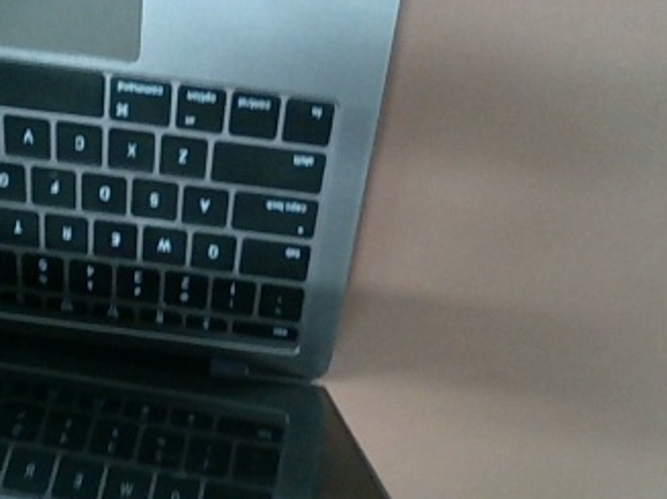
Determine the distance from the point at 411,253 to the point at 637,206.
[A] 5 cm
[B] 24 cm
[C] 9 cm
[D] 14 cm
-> C
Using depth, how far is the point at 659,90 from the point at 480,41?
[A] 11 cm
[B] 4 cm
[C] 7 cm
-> C
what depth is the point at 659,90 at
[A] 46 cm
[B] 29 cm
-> B
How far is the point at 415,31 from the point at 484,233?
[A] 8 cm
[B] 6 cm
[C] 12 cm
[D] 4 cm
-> A
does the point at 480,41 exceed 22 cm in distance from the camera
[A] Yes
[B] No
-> A
